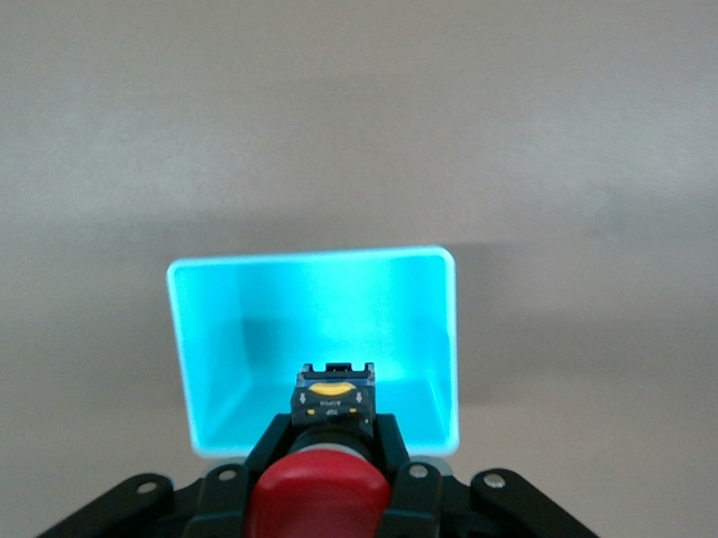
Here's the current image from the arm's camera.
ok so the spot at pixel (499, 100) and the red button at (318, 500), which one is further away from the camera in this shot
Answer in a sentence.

The farther one is the spot at pixel (499, 100).

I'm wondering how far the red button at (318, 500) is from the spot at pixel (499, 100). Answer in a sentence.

The distance is about 24.3 cm.

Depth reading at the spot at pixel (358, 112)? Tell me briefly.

Looks like 26.8 cm.

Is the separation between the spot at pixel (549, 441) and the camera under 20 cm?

No

